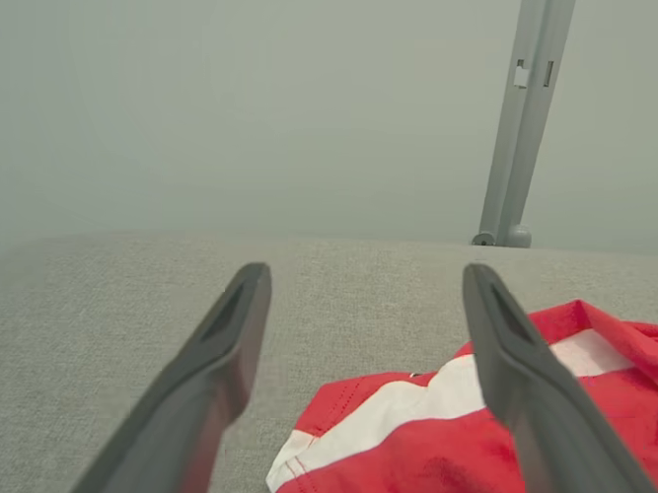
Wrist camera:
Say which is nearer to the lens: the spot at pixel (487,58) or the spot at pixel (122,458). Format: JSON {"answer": "spot at pixel (122,458)"}
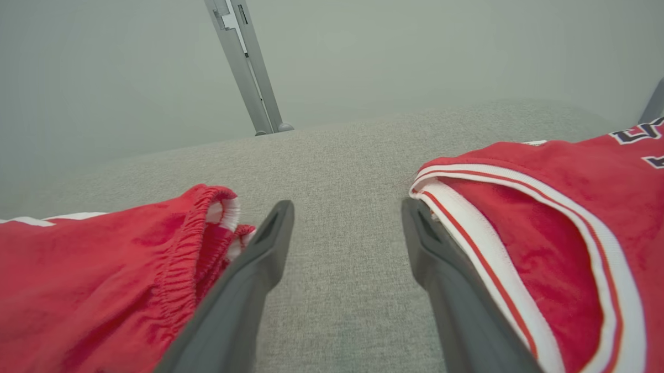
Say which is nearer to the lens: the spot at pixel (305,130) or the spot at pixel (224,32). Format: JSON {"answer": "spot at pixel (305,130)"}
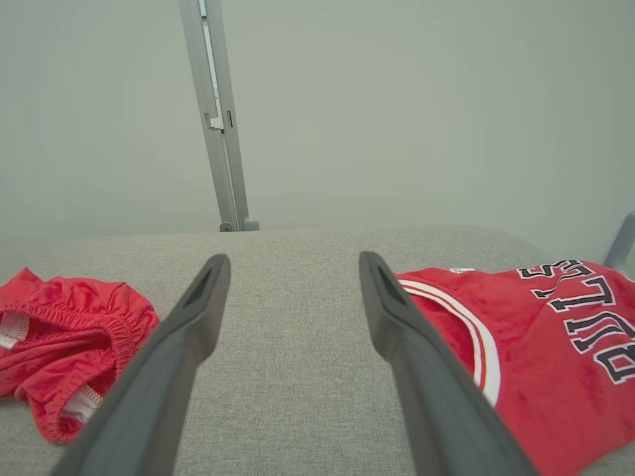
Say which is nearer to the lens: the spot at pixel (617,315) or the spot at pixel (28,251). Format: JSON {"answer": "spot at pixel (617,315)"}
